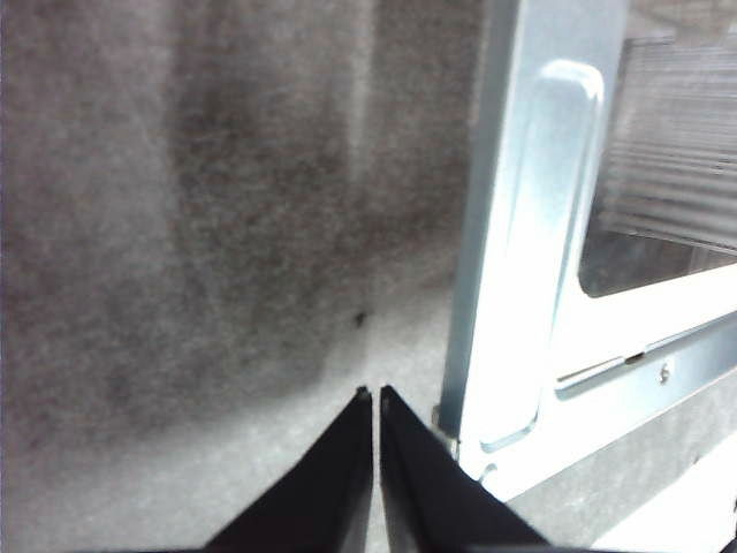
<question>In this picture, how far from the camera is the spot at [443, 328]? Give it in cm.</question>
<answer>about 15.5 centimetres</answer>
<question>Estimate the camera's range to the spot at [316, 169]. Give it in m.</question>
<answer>about 0.115 metres</answer>
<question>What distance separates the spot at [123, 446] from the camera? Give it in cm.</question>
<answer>about 10.7 centimetres</answer>
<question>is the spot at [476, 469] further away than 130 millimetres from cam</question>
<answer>nope</answer>
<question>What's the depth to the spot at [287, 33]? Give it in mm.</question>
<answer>about 103 millimetres</answer>
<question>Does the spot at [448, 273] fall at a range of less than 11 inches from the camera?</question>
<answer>yep</answer>
